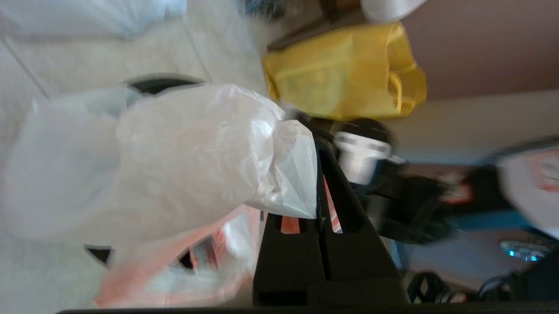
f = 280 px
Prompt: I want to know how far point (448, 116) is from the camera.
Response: It's 24.7 in away.

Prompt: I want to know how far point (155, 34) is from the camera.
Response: It's 24.2 in away.

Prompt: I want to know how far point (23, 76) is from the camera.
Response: It's 18.9 in away.

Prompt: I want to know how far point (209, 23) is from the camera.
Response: It's 27.7 in away.

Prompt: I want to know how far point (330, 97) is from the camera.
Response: It's 26.9 in away.

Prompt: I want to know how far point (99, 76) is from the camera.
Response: It's 21.5 in away.

